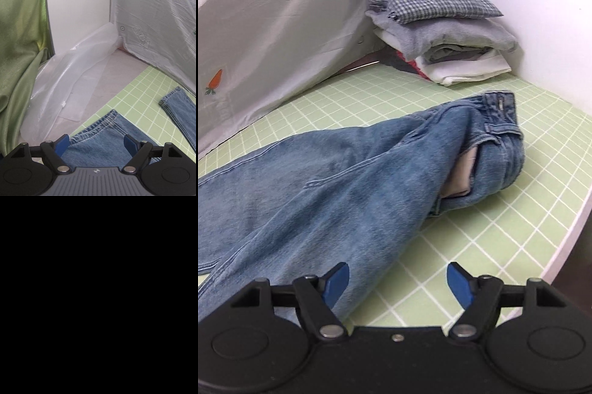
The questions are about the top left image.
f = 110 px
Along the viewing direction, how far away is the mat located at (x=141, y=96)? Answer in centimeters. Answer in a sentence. The camera depth at the mat located at (x=141, y=96) is 36.2 centimetres.
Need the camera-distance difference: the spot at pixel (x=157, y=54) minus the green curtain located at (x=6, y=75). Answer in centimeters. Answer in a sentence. The extra depth of the spot at pixel (x=157, y=54) over the green curtain located at (x=6, y=75) is 22.9 centimetres.
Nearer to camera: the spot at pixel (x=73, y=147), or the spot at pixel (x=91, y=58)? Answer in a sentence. Comparing the spot at pixel (x=73, y=147) and the spot at pixel (x=91, y=58), the smaller distance from the camera belongs to the spot at pixel (x=73, y=147).
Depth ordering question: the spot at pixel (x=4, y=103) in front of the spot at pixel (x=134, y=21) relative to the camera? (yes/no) yes
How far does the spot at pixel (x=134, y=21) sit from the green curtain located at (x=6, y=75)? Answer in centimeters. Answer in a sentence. distance from the green curtain located at (x=6, y=75) to the spot at pixel (x=134, y=21) is roughly 61.0 centimetres
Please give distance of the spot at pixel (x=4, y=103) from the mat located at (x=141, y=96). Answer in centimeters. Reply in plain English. Straight-line distance, the spot at pixel (x=4, y=103) to the mat located at (x=141, y=96): 42.2 centimetres.
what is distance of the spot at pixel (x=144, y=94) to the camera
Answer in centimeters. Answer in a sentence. The camera's distance to the spot at pixel (x=144, y=94) comes out to 37.3 centimetres.
